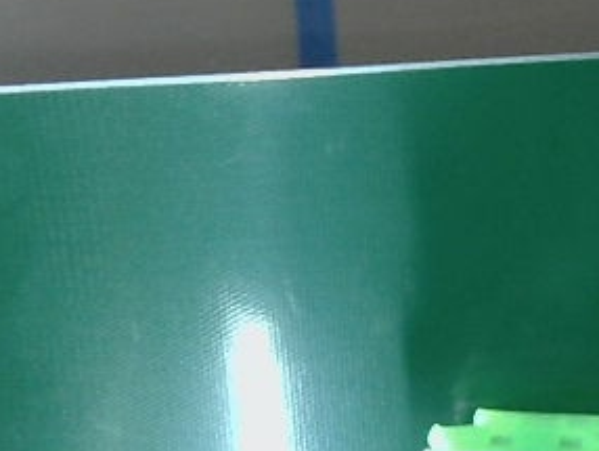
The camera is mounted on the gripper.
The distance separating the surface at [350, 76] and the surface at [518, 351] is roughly 6.0 centimeters.
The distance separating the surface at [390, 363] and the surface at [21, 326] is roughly 7.6 centimeters.
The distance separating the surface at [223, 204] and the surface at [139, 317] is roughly 2.9 centimeters.
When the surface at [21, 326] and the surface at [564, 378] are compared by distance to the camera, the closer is the surface at [564, 378].
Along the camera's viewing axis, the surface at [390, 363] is 18.5 centimeters out.
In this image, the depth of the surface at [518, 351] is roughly 17.8 centimeters.
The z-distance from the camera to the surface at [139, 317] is 19.9 centimeters.
